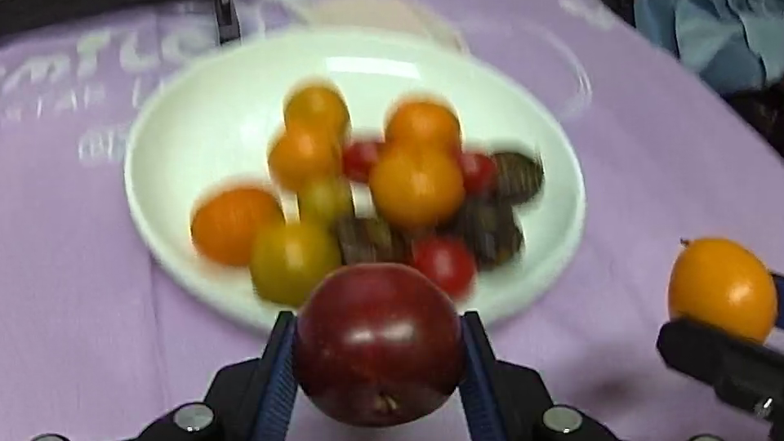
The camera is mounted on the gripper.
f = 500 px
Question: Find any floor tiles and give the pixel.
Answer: Not in this picture

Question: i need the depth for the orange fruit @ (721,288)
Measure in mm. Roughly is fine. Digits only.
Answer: 114

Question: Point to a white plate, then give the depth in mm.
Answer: (180,135), 279 mm

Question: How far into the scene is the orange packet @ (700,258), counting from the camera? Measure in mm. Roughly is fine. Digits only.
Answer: No orange packet in view

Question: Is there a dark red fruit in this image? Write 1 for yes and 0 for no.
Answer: 1

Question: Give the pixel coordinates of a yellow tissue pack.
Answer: No yellow tissue pack visible

